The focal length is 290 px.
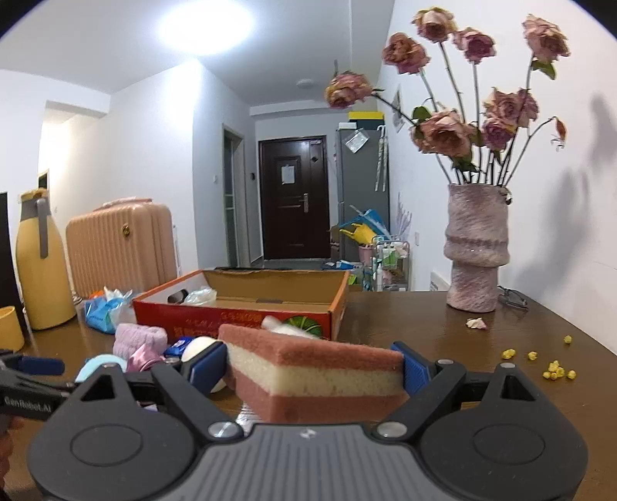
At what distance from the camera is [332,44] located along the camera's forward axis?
2297mm

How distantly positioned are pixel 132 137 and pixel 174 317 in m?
3.303

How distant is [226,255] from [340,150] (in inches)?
76.15

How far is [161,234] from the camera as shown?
625 millimetres

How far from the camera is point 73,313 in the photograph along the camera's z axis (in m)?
0.511

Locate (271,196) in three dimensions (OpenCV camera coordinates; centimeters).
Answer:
(-65.3, -139.8, 478.5)

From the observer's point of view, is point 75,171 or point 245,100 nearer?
point 75,171

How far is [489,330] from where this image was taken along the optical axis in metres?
0.406

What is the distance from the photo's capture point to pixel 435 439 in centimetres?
4.9

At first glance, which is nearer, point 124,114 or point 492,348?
point 492,348

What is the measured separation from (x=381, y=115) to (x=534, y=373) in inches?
127.23

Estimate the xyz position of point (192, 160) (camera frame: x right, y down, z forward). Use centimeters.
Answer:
(-119.5, -120.4, 258.8)

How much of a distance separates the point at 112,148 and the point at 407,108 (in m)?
3.244

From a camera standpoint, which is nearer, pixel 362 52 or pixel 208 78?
pixel 362 52

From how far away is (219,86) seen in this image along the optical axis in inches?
117.08

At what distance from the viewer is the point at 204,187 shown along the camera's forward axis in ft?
9.552

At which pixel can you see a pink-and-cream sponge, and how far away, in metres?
(316, 380), 0.094 metres

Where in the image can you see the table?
(444,339)

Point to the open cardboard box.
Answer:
[247,305]

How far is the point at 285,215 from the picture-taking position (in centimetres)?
484.5
